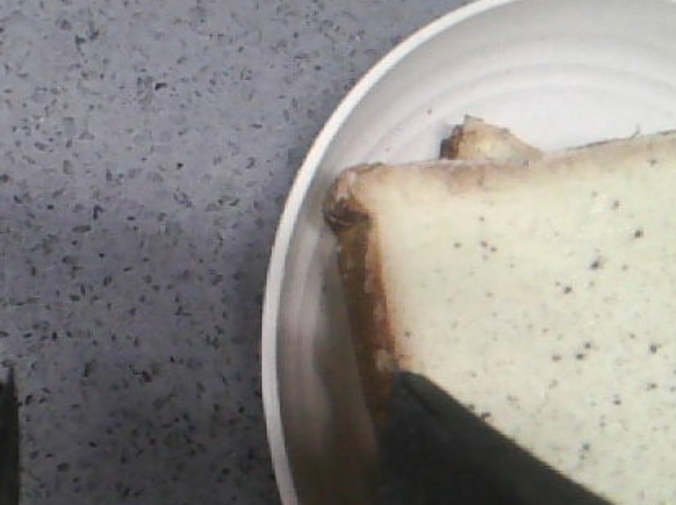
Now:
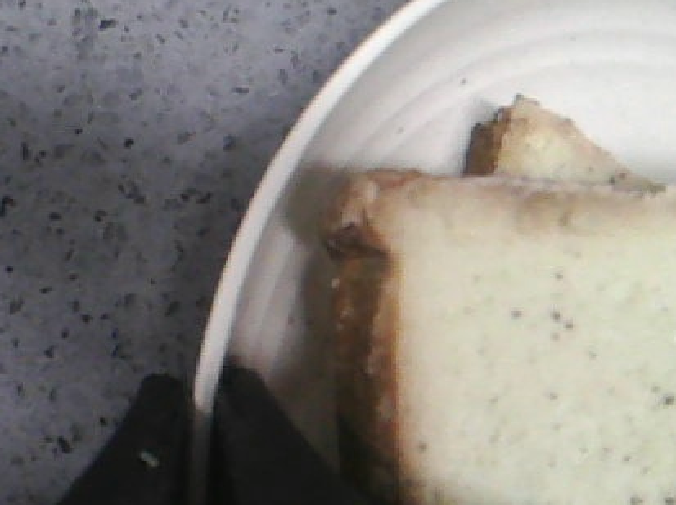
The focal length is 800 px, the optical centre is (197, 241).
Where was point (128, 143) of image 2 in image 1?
[179, 167]
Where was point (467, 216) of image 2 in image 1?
[412, 183]
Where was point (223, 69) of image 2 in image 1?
[243, 112]
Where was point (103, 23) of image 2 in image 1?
[157, 86]
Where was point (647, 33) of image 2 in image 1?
[555, 67]
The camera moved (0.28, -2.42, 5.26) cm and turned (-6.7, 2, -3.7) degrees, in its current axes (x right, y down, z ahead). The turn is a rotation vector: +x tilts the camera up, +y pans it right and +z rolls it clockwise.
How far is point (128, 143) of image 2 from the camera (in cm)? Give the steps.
Same point in image 1: (179, 167)
Lens distortion: small
Corrected for the turn = (179, 167) rotated by (6.7, -2, 3.7) degrees = (158, 69)
Shift in y = 69 − 143 = -74 px
Pixels from centre = 69 − 241 = -172 px
Depth = (focal length × move down − pixels from centre × move ahead) / shift = (800 × (-2.42) − (-172) × 5.26) / (-74) = (-1936 − (-904.72)) / (-74) = -1031.28 / (-74) = 13.9 cm
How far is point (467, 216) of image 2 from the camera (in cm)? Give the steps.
Same point in image 1: (412, 183)
Lens distortion: small
Corrected for the turn = (412, 183) rotated by (6.7, -2, 3.7) degrees = (392, 102)
Shift in y = 102 − 216 = -114 px
Pixels from centre = 102 − 241 = -139 px
Depth = (focal length × move down − pixels from centre × move ahead) / shift = (800 × (-2.42) − (-139) × 5.26) / (-114) = (-1936 − (-731.14)) / (-114) = -1204.86 / (-114) = 10.6 cm
